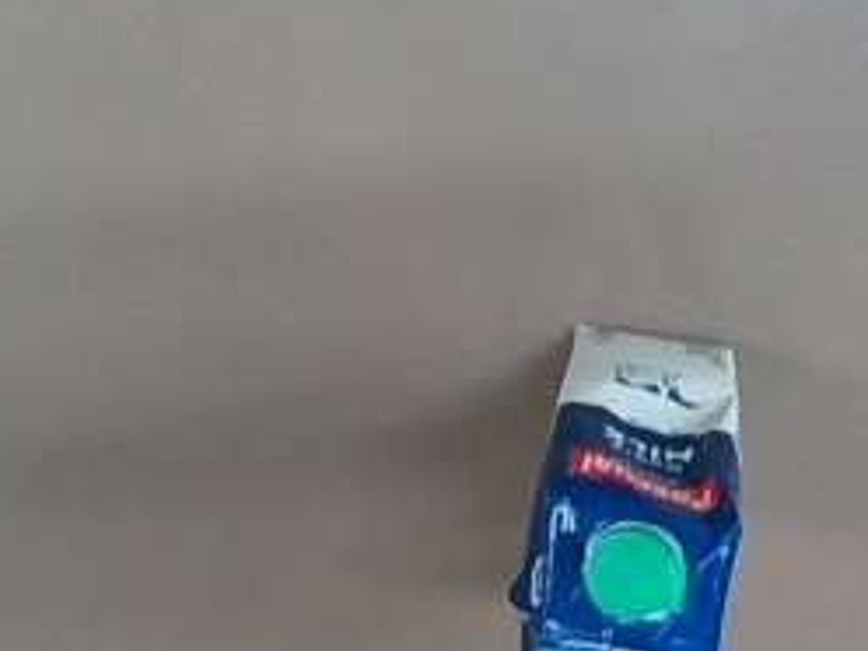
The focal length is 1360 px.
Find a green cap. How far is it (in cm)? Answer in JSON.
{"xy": [631, 561], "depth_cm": 45.6}
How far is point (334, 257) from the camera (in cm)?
63.5
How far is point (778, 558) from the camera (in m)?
0.665
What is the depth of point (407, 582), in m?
0.676
